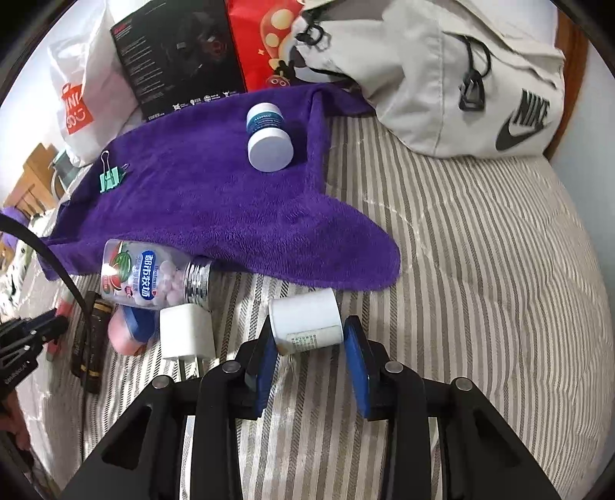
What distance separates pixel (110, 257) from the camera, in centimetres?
About 10.7 cm from the camera.

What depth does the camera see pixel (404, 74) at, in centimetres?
It's 13.6 cm away.

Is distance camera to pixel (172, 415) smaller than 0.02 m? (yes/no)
No

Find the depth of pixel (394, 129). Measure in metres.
0.192 m, roughly.

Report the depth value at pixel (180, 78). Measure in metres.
Roughly 0.238 m from the viewpoint.

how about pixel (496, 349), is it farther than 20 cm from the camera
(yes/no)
No

